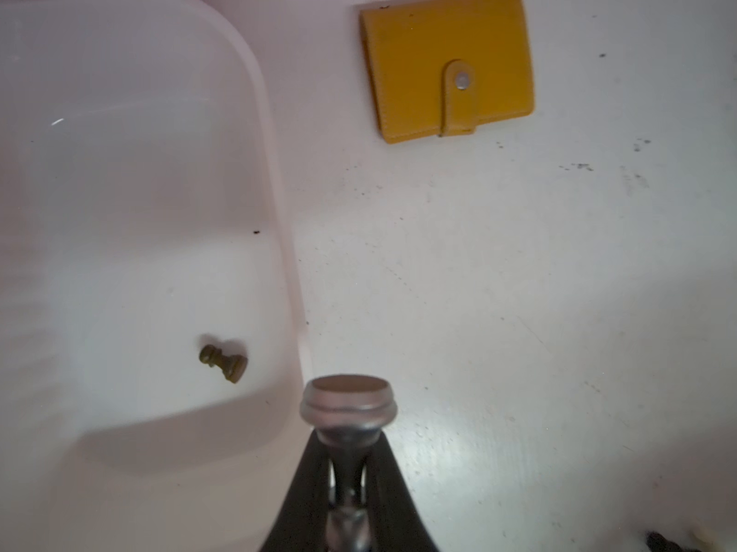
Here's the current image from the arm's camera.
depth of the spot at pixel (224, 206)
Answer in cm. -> 18.6cm
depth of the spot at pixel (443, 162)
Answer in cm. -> 21.5cm
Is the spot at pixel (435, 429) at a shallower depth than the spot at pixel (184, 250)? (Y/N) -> N
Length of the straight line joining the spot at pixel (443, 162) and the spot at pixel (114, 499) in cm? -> 29.3cm
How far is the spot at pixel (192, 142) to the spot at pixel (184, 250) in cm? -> 6.3cm
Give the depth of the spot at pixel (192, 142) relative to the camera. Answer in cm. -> 18.1cm
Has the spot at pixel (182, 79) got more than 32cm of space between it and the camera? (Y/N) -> N
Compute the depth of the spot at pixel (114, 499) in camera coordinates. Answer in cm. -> 18.1cm
